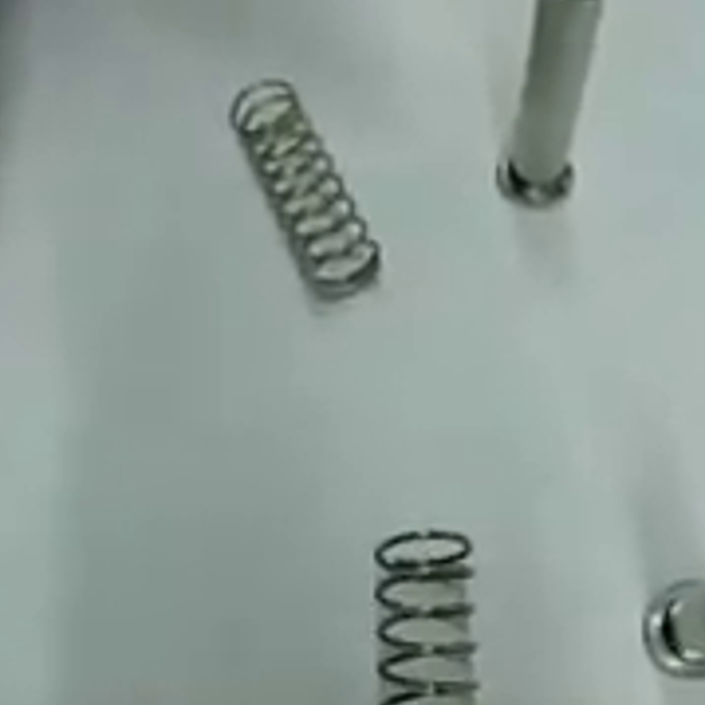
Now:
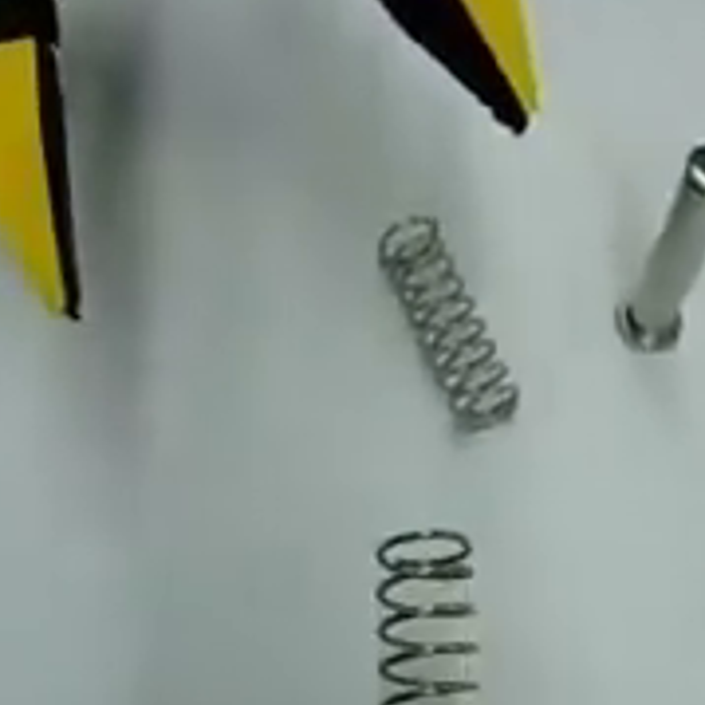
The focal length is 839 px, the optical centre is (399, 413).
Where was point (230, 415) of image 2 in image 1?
[73, 304]
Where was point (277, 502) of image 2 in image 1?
[118, 389]
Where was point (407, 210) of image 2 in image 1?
[265, 79]
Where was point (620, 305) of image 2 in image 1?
[501, 161]
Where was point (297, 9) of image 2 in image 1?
out of view
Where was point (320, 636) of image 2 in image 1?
[161, 532]
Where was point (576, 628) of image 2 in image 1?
[457, 512]
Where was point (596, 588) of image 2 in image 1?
[479, 466]
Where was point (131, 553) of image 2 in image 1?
out of view
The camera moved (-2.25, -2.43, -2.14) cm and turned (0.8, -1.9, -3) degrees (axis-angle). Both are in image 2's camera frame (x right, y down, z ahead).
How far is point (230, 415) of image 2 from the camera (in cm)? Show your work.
In image 1: (73, 304)
Lens distortion: too large to triangulate
Depth ≈ 18.8 cm
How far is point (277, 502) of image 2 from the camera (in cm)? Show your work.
In image 1: (118, 389)
Lens distortion: too large to triangulate
Depth ≈ 17.9 cm
